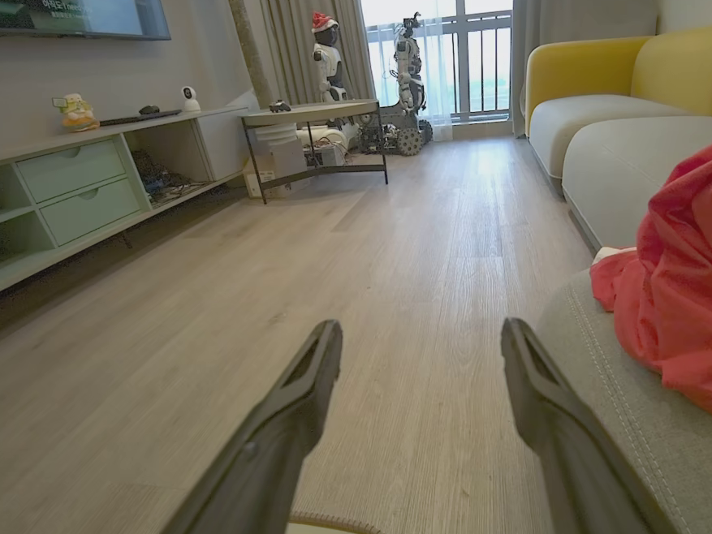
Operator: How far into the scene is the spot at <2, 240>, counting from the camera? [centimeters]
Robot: 160.0 cm
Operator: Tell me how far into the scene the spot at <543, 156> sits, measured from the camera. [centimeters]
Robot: 188.5 cm
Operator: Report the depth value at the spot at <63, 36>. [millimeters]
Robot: 1984 mm
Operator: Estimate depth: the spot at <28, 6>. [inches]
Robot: 71.7 in
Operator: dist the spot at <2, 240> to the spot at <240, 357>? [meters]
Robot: 1.154 m
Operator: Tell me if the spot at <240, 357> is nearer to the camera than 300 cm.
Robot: yes
